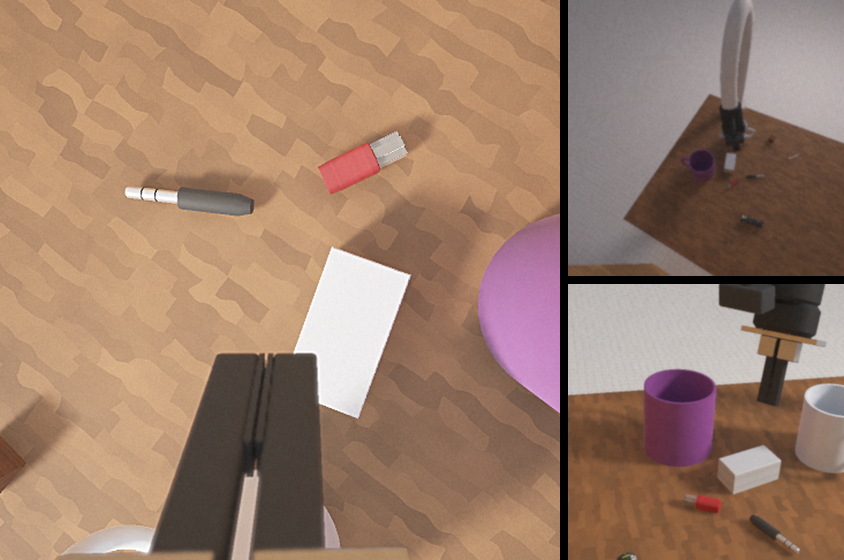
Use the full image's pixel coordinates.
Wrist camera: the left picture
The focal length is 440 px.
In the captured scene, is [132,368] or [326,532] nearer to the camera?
[326,532]

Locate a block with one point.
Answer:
[351,326]

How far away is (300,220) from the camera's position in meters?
0.228

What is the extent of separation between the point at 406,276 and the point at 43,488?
229 mm

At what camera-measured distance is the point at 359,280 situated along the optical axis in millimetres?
193

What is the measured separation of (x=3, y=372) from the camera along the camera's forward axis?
0.862ft

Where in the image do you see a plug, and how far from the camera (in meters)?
[362,163], 0.208 meters

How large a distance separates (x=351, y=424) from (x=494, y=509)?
0.081 metres

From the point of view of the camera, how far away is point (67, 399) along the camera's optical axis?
10.06 inches

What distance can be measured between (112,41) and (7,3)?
6.6cm

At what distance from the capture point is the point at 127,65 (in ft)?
0.803

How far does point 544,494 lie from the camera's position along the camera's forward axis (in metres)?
0.207

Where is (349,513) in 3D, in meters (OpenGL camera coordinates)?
(0.036, -0.119, -0.226)

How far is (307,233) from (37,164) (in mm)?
155

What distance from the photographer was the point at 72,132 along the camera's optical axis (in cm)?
25.2

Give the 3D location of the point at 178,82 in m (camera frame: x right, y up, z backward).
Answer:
(-0.053, 0.105, -0.239)

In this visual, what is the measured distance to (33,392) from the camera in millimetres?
260
